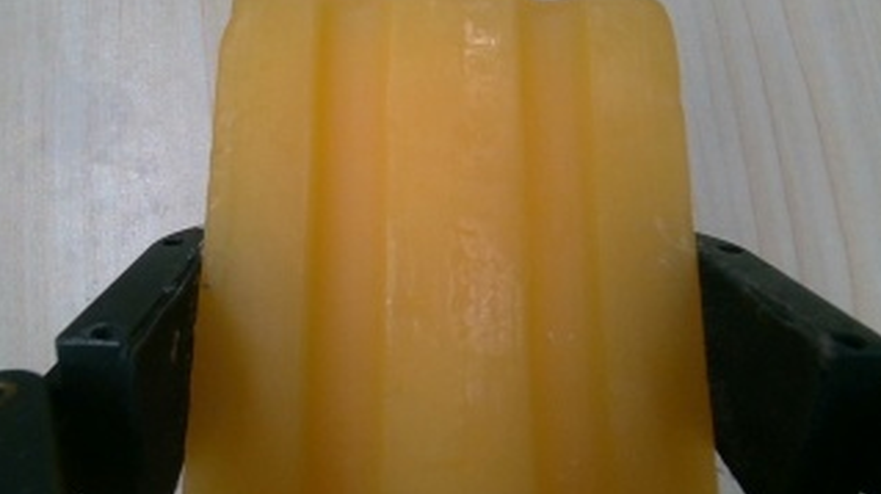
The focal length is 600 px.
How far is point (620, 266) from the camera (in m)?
0.078
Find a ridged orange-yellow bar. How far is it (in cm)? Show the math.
Position in the image: (448, 396)
Opposite edges: (205, 262), (694, 262)
Apparent size = 694 - 205 = 489 px
Real size ≈ 6.5 cm
Depth = focal length × real size / apparent size = 600 × 6.5 / 489 = 8.0 cm
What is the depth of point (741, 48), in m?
0.186
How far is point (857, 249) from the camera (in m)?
0.177
